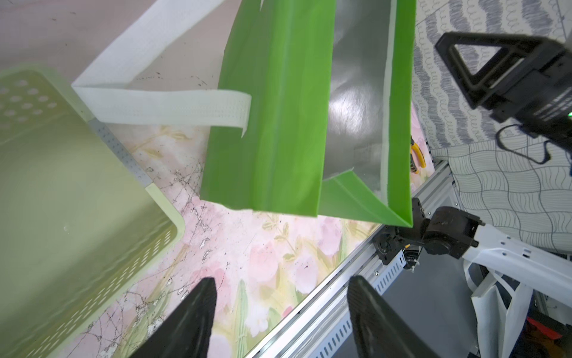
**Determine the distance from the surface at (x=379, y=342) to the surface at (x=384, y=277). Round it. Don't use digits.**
Forty-eight centimetres.

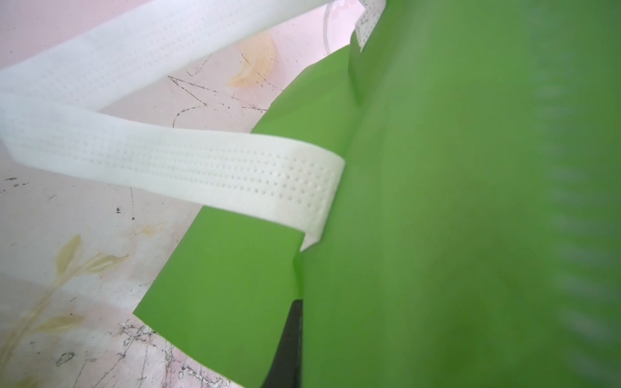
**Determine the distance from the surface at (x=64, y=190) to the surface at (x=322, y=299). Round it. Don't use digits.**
Twenty-four centimetres.

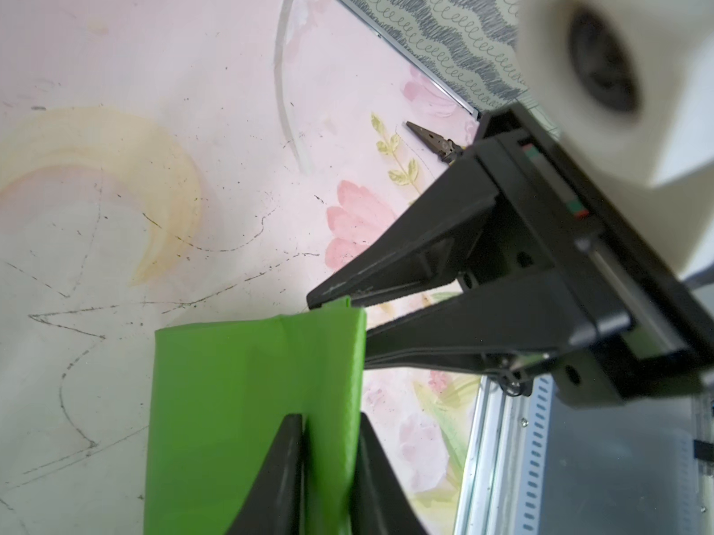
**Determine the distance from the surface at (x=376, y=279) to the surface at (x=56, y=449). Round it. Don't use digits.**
Twenty-five centimetres.

